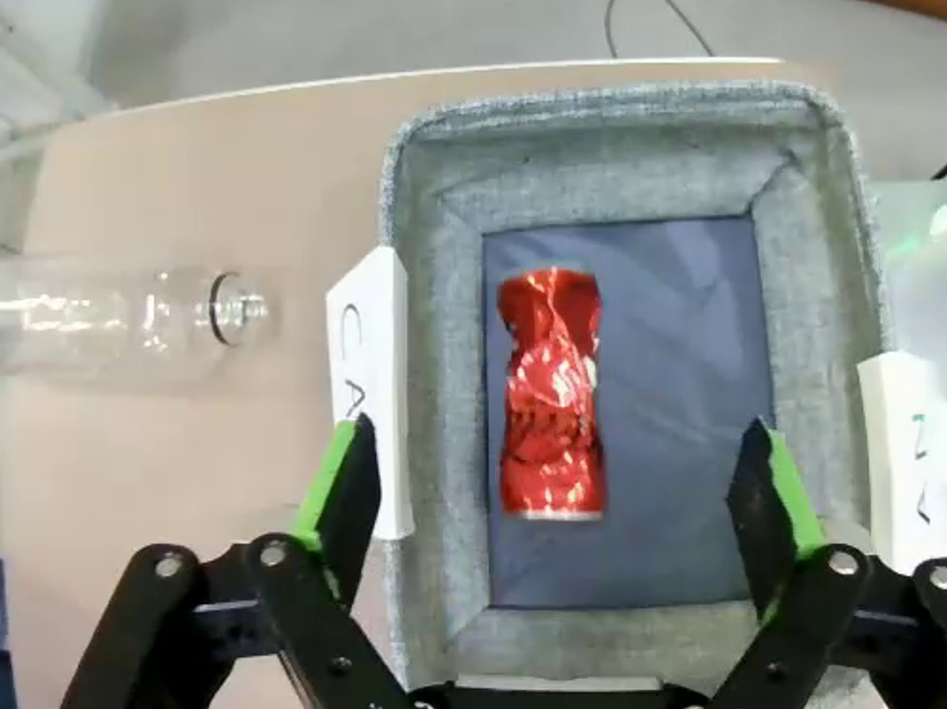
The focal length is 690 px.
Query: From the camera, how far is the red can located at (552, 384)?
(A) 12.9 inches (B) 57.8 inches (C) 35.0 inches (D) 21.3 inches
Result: A
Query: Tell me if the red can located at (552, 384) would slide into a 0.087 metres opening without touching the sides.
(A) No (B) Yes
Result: B
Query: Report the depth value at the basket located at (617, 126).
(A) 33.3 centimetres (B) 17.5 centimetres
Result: A
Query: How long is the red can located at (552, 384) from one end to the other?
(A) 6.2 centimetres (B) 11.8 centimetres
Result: B
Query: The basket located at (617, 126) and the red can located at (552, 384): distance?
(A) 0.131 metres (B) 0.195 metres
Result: A
